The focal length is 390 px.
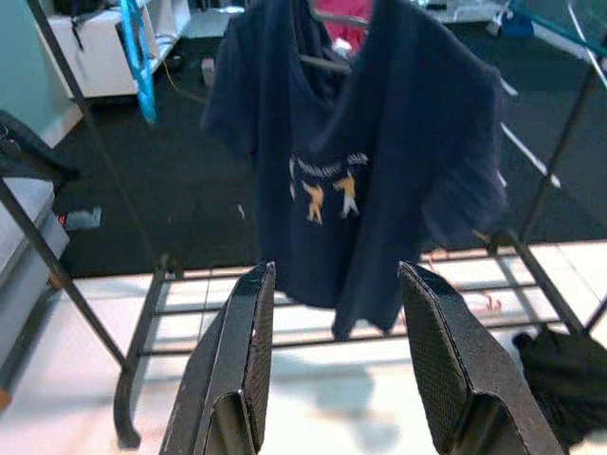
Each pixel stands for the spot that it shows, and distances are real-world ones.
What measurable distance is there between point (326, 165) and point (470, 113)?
0.643ft

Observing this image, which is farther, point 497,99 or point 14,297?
point 14,297

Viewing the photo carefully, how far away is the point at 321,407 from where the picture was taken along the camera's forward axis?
889 mm

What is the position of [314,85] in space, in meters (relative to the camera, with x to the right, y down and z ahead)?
(0.013, -0.174, 0.486)

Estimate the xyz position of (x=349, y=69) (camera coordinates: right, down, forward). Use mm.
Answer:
(54, -181, 451)

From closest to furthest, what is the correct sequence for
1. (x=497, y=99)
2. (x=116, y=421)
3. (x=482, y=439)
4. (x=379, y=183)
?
(x=482, y=439), (x=497, y=99), (x=379, y=183), (x=116, y=421)

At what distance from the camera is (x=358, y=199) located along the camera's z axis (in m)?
0.55

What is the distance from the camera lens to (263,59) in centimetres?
47.8

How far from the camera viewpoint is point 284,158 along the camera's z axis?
57.1cm

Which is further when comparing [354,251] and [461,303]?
[354,251]

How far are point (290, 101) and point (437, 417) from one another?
0.47 metres

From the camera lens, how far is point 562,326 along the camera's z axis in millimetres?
910

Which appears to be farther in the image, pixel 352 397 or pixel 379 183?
pixel 352 397

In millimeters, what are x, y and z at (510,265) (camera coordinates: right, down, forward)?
(628, 130, 1164)

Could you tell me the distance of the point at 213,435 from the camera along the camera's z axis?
0.214ft

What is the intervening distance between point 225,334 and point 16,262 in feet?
3.35

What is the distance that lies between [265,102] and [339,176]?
0.14 meters

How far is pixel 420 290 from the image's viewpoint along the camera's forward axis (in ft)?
0.31

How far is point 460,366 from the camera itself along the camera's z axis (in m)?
0.07

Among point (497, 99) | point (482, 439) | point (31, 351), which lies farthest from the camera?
point (31, 351)

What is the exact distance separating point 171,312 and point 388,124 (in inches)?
29.85

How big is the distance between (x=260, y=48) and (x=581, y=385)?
896 millimetres

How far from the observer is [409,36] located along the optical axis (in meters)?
0.37
